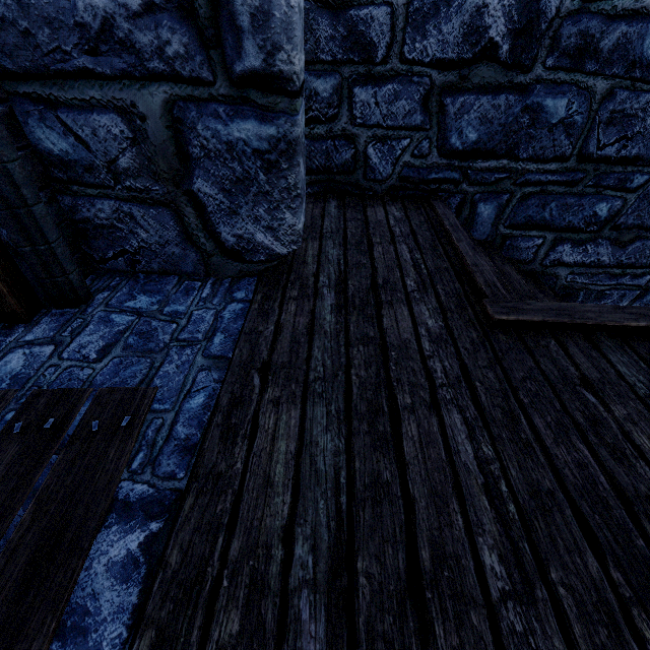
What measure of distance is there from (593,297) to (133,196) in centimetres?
490

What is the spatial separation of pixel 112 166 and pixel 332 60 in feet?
6.53

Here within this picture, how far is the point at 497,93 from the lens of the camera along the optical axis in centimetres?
273

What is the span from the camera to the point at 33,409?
1.32 metres

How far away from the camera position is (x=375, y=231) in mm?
2664

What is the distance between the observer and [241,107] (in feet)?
4.89

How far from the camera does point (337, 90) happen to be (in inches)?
108

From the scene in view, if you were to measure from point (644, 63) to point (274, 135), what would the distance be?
3.16 m

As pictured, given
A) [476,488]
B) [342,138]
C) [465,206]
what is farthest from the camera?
[465,206]

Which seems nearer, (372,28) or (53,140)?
(53,140)

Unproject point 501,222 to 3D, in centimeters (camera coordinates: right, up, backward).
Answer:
(187, 108, -344)

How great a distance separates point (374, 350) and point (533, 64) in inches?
110

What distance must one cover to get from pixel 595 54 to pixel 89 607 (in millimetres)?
4319

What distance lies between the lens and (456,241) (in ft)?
8.14

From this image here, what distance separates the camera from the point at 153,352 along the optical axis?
1.59m

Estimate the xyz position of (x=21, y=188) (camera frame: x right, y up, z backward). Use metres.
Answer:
(-1.34, 0.60, -1.44)

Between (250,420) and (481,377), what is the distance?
1071 millimetres

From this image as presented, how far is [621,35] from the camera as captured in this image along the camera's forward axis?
2.47 m

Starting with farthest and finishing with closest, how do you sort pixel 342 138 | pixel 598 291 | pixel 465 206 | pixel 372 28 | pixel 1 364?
pixel 598 291, pixel 465 206, pixel 342 138, pixel 372 28, pixel 1 364

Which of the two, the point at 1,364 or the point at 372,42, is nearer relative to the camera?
the point at 1,364

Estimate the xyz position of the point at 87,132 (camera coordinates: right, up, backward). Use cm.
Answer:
(-115, 94, -158)

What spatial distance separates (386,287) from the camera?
206 cm

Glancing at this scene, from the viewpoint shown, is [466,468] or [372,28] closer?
[466,468]
